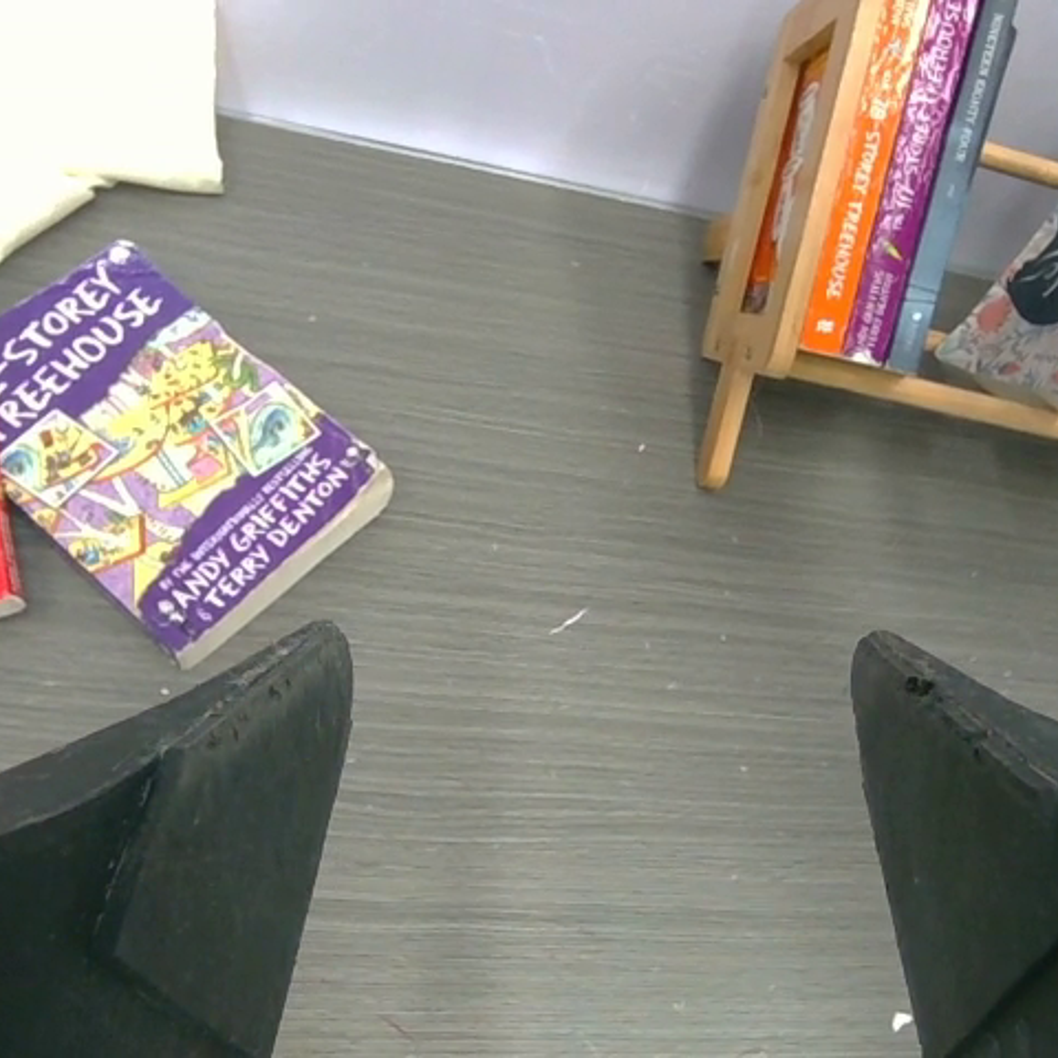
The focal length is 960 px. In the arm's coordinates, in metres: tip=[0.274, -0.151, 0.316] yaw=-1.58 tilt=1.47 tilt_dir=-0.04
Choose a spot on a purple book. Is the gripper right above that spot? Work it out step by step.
Purple book: pixel (190, 474)
Going straight down, the gripper lands at: (403, 968)
Error right in the image: about -0.126 m
Error up in the image: about 0.205 m
Image right, in the arm's axes = (cos(yaw), sin(yaw)) = (cos(-1.58), sin(-1.58)) = (-0.009, -1.000)
Image up, in the arm's axes = (-sin(yaw), cos(yaw)) = (1.000, -0.009)
Move = error right * image right + error up * image up = -0.126 * (-0.009, -1.000) + 0.205 * (1.000, -0.009) = (0.206, 0.124) m
New position = tip + move = (0.274, -0.151) + (0.206, 0.124) = (0.480, -0.027) m
Length of the move = sqrt(0.206^2 + 0.124^2) = 0.240 m
Lined up (within 0.02 m)? 0.240 >= 0.02, so no
